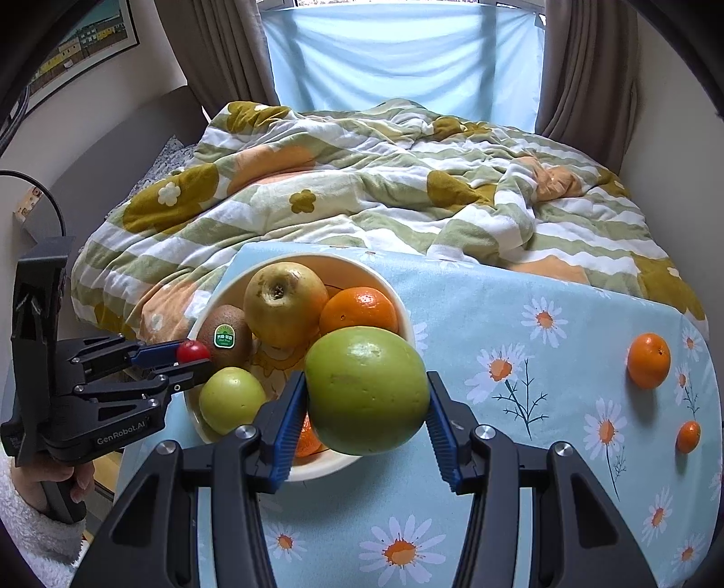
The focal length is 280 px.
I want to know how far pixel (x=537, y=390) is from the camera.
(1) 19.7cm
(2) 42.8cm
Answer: 1
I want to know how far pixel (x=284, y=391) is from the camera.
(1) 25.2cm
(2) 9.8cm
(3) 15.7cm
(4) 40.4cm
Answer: 2
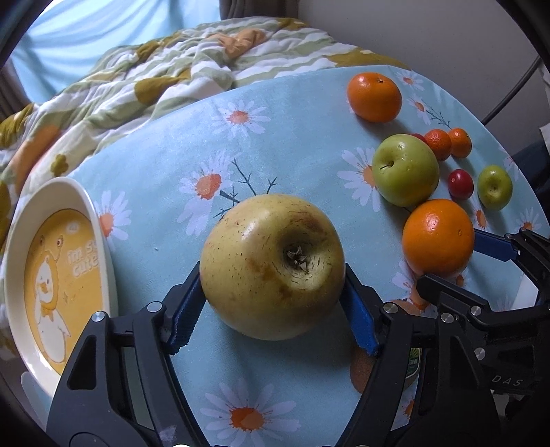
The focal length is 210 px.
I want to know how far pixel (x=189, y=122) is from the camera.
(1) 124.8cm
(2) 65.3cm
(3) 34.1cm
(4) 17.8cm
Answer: 4
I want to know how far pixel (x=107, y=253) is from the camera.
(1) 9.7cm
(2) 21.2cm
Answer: 1
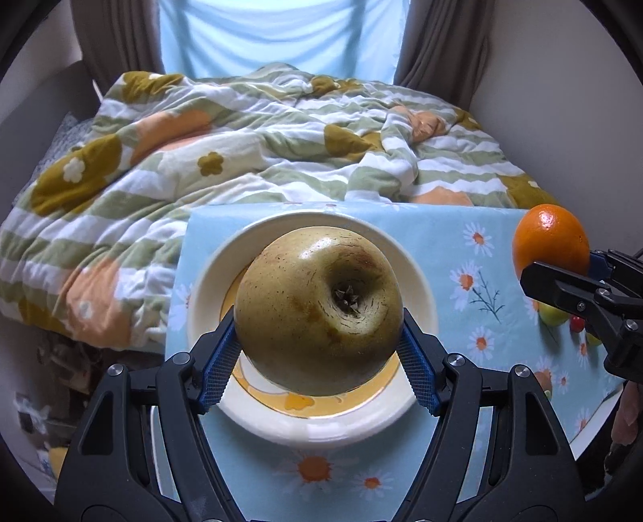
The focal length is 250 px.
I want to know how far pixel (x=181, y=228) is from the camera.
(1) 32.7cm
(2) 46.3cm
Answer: 2
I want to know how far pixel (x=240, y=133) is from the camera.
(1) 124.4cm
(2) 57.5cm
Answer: 2
